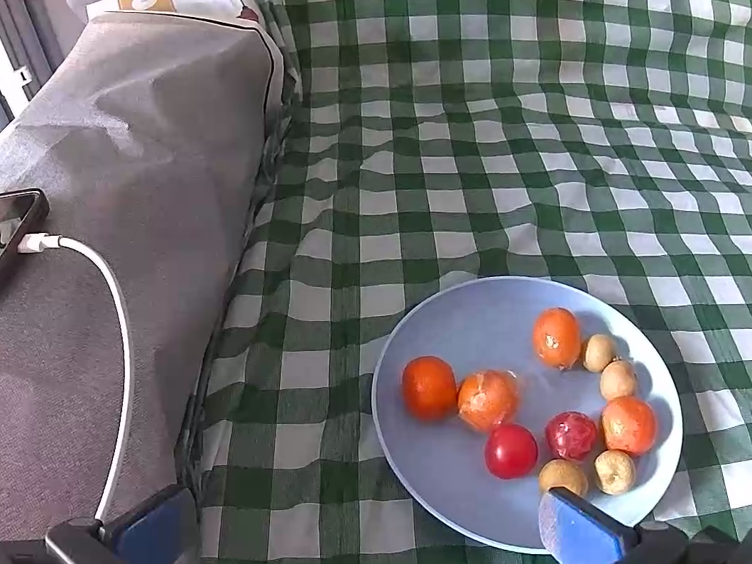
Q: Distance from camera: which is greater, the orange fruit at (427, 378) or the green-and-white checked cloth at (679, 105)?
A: The green-and-white checked cloth.
